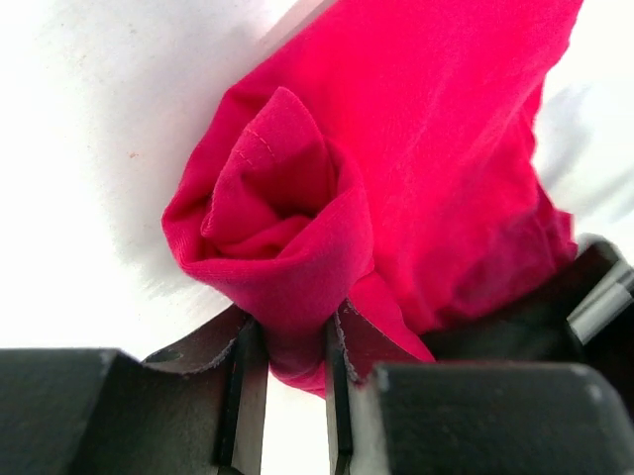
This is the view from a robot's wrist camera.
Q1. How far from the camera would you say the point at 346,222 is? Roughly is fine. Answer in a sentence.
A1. In this image, the depth of the point at 346,222 is roughly 12 centimeters.

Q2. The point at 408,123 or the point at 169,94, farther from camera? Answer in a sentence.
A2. Of the point at 408,123 and the point at 169,94, the one with the larger depth is the point at 408,123.

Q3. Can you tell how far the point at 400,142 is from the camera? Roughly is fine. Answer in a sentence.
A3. The camera is separated from the point at 400,142 by 15 centimeters.

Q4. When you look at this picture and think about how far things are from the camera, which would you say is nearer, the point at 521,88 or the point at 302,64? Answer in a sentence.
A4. Measured from the camera, the closer of the point at 521,88 and the point at 302,64 is the point at 302,64.

